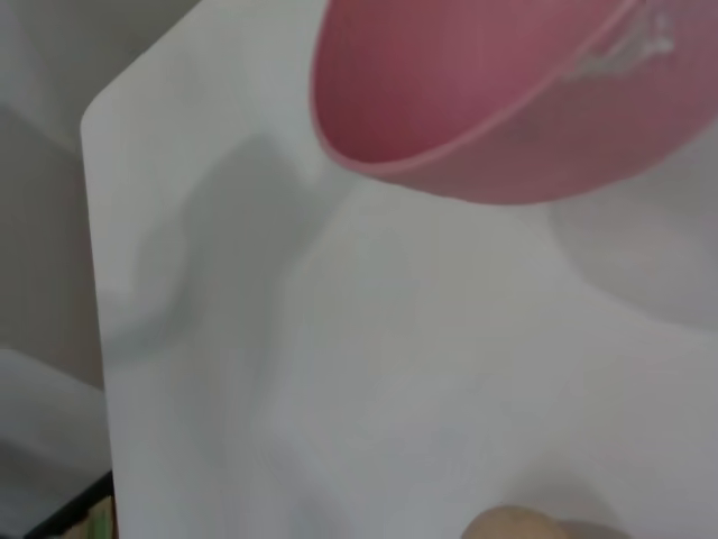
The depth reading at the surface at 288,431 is 0.322 m.
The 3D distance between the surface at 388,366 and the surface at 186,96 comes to 0.323 m.
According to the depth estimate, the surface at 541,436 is 0.247 m from the camera.
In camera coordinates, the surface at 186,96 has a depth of 0.527 m.
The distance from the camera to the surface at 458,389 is 0.276 m.
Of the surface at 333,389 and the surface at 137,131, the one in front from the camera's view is the surface at 333,389.
